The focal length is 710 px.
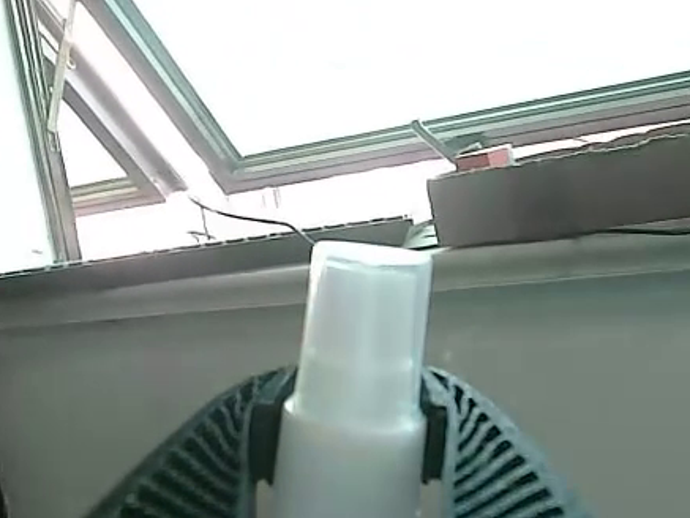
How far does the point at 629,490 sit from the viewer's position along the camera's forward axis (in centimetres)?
49.6

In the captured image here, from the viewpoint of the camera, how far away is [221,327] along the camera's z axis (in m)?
0.625

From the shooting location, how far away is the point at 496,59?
2.704ft

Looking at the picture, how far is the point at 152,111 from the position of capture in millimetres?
1111

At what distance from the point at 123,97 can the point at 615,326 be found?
0.856 metres

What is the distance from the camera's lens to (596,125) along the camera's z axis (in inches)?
31.87

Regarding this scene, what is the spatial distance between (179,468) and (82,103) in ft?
3.572

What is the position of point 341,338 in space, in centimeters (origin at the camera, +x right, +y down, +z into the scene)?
(0.0, 1.3, 11.7)

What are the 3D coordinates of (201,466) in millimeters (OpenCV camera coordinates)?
(-20, 29, 100)

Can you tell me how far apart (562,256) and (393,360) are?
0.359 metres

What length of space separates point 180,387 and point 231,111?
0.491m

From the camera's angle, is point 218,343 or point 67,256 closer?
point 218,343

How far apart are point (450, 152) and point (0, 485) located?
64.1 centimetres

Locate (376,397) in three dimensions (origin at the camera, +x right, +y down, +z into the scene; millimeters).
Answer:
(5, 22, 115)

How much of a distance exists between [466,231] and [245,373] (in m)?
0.250

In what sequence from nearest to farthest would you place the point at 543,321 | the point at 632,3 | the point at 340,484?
the point at 340,484 → the point at 543,321 → the point at 632,3

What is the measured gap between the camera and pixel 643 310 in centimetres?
46.4

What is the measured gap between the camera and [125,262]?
2.055 feet

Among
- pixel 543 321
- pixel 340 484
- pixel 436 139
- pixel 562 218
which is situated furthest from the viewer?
pixel 436 139

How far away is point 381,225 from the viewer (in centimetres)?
53.3

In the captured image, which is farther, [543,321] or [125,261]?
[125,261]

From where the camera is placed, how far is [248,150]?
1.035 metres

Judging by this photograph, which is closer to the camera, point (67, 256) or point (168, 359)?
point (168, 359)
